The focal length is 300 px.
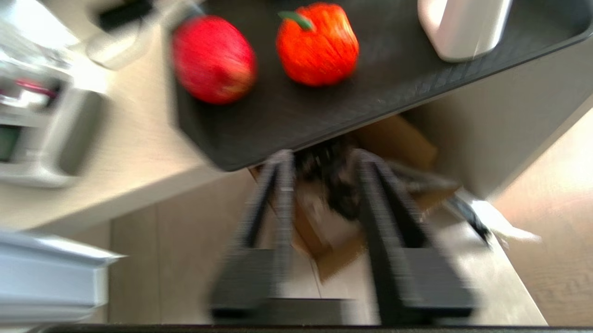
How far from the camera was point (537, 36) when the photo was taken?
0.339m

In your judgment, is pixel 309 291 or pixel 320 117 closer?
pixel 320 117

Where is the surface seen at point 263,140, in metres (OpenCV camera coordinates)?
(-0.039, -0.030, 0.342)

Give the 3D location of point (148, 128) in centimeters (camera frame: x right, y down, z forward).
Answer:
(-20.0, -5.0, 40.1)

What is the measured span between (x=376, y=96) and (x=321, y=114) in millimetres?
66

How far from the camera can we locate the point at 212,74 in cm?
32.5

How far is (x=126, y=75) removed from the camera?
17.87 inches

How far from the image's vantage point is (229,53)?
32.7 cm

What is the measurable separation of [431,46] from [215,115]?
0.906 ft

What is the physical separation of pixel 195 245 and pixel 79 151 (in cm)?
90.3

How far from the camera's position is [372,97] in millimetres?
343

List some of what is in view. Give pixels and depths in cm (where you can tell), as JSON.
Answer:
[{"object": "black tray", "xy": [370, 106], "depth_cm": 33.8}, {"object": "white container", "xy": [463, 28]}, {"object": "smooth red apple", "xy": [212, 58], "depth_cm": 32.3}, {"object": "bumpy orange pumpkin-like fruit", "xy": [317, 44], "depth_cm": 32.5}]

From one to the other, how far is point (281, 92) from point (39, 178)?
307 mm

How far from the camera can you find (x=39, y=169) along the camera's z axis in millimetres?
354

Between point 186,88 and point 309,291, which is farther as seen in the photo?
point 309,291

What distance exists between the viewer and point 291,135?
33.6 cm

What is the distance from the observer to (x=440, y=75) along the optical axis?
13.40 inches
